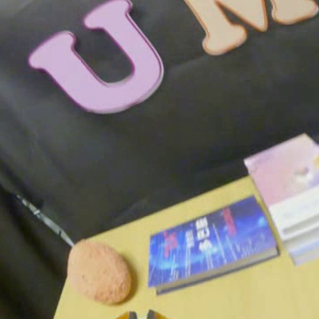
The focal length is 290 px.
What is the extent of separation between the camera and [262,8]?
60.5cm

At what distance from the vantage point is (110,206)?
91.9 centimetres

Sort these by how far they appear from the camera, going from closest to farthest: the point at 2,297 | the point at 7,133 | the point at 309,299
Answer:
the point at 309,299 < the point at 2,297 < the point at 7,133

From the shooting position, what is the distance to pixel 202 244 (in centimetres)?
57.0

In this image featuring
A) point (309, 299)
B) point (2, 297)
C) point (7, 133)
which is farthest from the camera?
point (7, 133)

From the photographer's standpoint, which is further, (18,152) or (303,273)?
(18,152)

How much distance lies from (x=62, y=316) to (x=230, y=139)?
0.719m

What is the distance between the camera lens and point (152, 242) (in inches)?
25.98

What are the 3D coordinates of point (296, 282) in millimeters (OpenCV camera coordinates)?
(237, 226, 411)

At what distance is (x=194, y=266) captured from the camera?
1.717 ft

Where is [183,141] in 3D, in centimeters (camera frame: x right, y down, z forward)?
(6.6, -5.9, 81.3)

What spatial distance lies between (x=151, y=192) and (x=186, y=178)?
12.0cm

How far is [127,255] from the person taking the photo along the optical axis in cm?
71.9

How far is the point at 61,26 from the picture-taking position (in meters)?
0.644

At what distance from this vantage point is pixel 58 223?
94.7 cm

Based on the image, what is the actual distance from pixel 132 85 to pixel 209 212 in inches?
16.61

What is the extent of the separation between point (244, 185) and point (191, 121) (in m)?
0.240

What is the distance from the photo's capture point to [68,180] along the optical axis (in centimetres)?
87.0

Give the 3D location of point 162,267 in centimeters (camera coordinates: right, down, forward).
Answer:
(0.8, 25.6, 56.2)

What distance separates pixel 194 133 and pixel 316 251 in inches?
19.07

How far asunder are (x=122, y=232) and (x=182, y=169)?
27.8 centimetres

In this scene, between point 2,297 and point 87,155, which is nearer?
point 2,297

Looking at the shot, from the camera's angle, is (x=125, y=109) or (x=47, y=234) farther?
(x=47, y=234)
